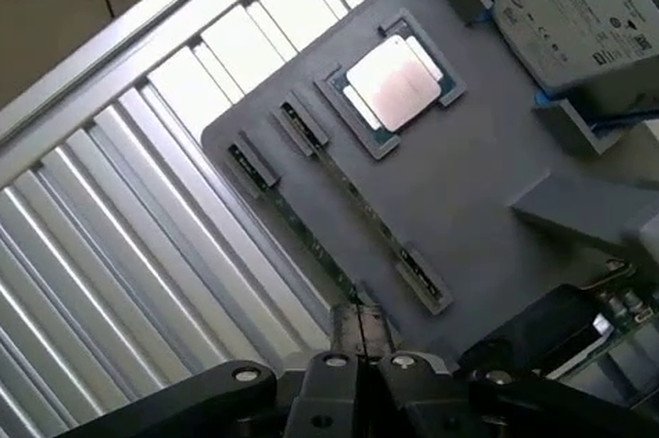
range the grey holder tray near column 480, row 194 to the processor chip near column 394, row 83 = 8 cm.
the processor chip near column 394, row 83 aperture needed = 4 cm.
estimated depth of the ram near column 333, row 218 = 31 cm.
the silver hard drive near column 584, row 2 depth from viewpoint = 22 cm.
